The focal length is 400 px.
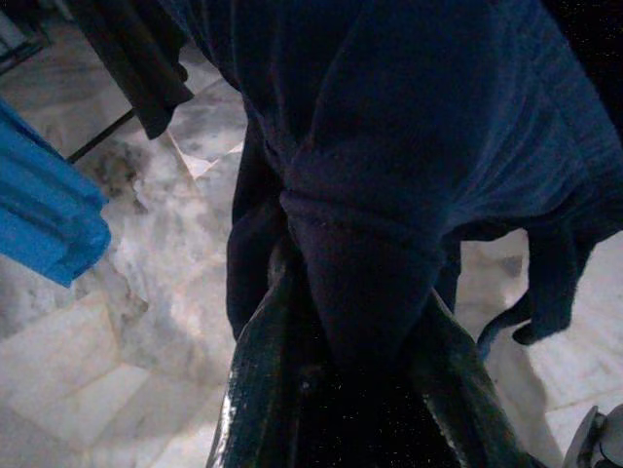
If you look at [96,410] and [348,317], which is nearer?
[348,317]

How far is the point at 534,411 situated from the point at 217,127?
3.276ft

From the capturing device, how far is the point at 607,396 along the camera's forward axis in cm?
64.1

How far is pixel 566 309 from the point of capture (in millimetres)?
126

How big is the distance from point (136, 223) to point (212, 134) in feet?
1.08

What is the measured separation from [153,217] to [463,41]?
1.01m

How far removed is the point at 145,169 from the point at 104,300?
38.4 cm

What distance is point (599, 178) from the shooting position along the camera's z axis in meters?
0.09

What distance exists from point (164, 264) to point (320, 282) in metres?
0.90

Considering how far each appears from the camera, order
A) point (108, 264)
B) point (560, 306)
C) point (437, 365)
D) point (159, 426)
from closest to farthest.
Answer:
1. point (437, 365)
2. point (560, 306)
3. point (159, 426)
4. point (108, 264)

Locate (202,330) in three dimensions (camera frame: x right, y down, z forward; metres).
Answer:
(-0.220, 0.195, 0.800)

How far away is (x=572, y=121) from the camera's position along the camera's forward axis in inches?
3.05

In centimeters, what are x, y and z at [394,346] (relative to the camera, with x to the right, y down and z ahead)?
(1.3, 1.7, 6.0)

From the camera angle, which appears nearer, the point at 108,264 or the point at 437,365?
the point at 437,365

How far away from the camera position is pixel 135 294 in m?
0.87

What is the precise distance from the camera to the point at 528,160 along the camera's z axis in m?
0.08

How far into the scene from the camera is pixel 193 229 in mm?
937

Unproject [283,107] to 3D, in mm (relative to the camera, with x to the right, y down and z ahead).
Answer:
(-5, -22, 69)

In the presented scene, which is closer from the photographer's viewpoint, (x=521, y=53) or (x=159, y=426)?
(x=521, y=53)

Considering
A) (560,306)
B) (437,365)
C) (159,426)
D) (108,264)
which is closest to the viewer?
(437,365)

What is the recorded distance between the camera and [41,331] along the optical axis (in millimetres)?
858

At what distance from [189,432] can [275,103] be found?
0.76 m

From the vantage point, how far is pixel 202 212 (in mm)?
962
